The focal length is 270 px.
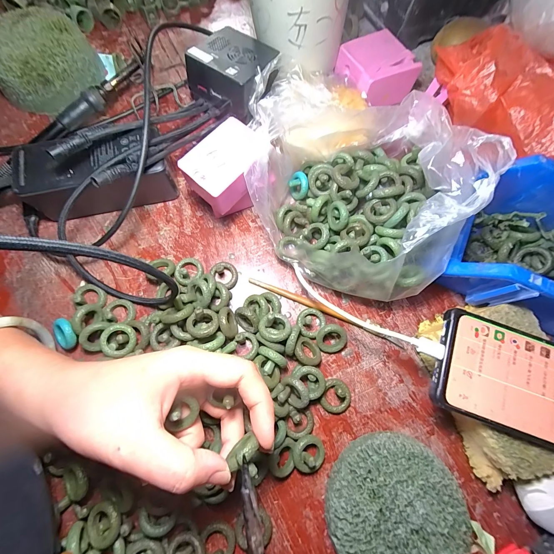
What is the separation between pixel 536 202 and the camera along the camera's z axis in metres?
0.260

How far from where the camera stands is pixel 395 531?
0.643ft

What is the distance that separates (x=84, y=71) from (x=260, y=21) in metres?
0.202

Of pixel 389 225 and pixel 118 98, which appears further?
pixel 118 98

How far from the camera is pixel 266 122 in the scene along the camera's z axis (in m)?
0.220

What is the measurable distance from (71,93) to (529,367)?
504 mm

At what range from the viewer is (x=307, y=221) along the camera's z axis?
267 mm

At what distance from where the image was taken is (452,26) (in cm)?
33.6

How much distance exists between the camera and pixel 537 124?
24.0cm

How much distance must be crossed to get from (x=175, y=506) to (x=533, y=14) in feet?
1.741

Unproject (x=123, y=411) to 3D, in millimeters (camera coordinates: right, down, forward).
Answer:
(-82, 72, 147)

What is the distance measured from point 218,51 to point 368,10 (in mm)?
244

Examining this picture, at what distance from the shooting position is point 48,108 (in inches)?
12.16

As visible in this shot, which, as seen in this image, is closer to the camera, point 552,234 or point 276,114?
point 276,114

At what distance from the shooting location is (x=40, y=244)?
0.104m

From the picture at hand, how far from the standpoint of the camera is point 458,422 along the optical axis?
0.235m

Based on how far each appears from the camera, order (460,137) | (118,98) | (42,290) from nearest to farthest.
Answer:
1. (460,137)
2. (42,290)
3. (118,98)

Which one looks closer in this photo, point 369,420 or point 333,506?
point 333,506

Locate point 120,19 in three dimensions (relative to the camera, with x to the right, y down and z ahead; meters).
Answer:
(-0.202, -0.332, 0.353)

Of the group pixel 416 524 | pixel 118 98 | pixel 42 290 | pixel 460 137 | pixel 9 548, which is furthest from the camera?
pixel 118 98

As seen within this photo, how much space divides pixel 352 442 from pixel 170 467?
0.155 meters

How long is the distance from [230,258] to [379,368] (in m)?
0.178

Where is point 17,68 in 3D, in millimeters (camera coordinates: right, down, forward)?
(-262, -211, 277)
